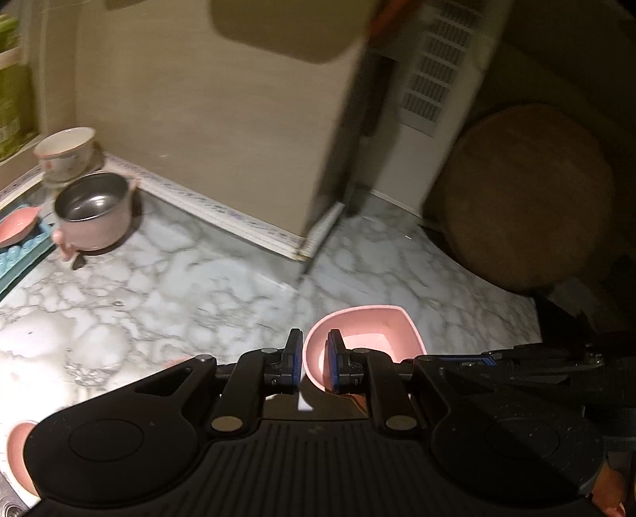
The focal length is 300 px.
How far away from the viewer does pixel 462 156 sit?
433 mm

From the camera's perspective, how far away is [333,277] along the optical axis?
0.45 meters

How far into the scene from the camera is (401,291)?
1.542 feet

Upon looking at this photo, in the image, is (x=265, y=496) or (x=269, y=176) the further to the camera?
(x=269, y=176)

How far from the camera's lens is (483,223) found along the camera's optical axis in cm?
48.9

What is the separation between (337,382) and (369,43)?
0.899 ft

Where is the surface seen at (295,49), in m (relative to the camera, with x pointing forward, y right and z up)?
(0.232, -0.018, 0.207)

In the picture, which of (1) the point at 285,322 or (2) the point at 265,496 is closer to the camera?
(2) the point at 265,496

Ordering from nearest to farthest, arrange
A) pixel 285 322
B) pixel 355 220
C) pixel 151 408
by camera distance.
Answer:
1. pixel 151 408
2. pixel 285 322
3. pixel 355 220

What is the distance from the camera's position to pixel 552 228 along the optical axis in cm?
42.7

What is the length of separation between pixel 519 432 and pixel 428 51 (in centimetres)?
51.6

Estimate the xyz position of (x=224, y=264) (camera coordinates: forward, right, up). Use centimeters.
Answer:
(41.0, -12.7, 0.0)

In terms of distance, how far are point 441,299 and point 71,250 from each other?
0.59 meters

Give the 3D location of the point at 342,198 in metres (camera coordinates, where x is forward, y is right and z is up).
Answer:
(0.497, 0.048, 0.113)

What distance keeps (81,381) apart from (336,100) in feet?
1.31

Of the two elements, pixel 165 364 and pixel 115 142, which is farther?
pixel 115 142

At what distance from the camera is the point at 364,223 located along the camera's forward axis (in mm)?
574

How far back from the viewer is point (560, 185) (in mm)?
378

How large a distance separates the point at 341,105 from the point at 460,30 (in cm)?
31.0

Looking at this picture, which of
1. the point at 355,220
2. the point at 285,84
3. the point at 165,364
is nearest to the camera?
the point at 285,84

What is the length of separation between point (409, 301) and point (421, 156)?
0.26m

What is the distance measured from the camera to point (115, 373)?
25.7 centimetres

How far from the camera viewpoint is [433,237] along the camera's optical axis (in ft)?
2.01
